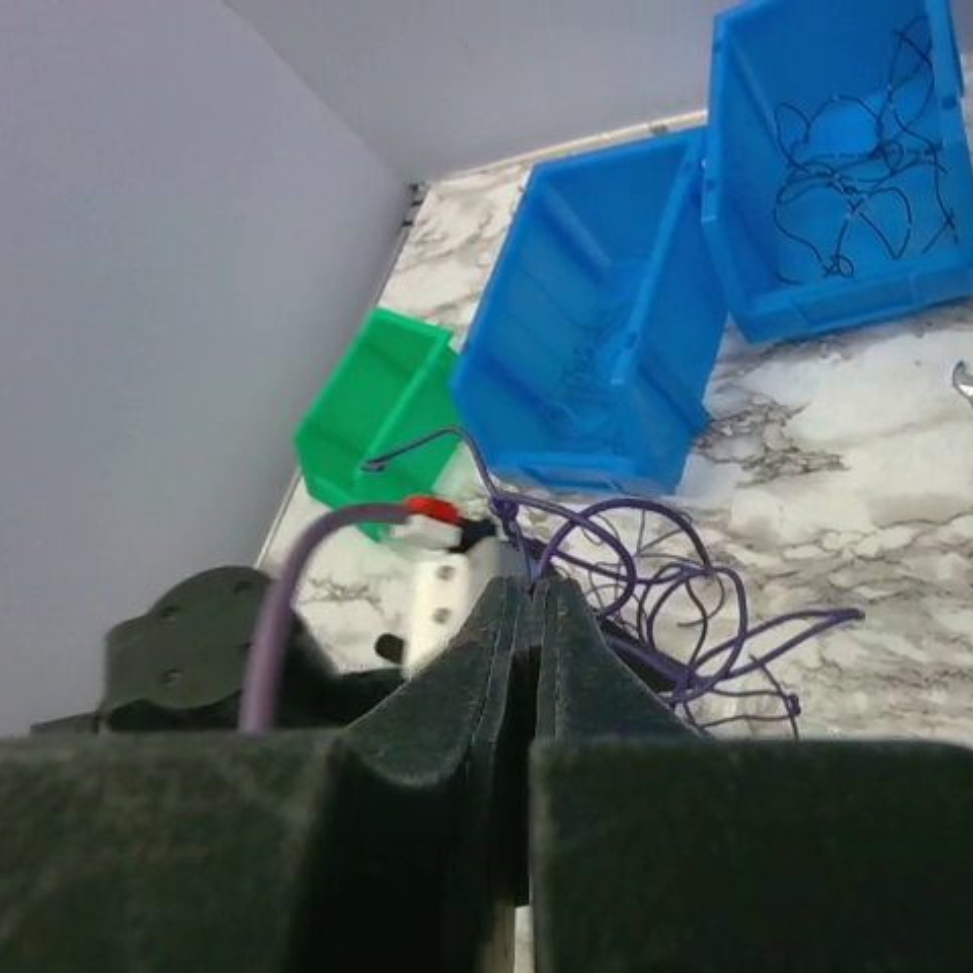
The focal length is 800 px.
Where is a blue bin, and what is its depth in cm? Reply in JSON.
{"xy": [842, 207], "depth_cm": 57.9}
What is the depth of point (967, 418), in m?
0.47
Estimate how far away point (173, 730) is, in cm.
26.4
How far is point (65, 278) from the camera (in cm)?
68.2
